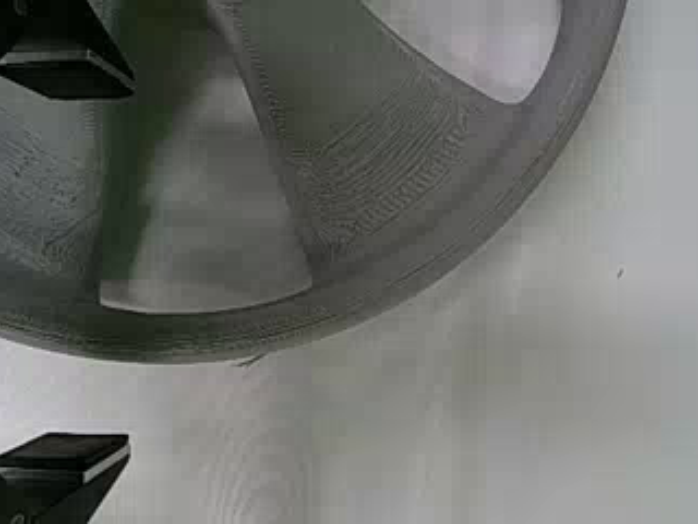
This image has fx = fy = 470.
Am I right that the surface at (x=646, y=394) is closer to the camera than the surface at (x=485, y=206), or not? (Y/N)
N
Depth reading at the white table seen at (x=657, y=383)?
0.191 m
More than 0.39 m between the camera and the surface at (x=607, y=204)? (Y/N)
N
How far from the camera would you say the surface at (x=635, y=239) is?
0.191 m
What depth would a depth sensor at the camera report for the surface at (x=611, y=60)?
0.191 m
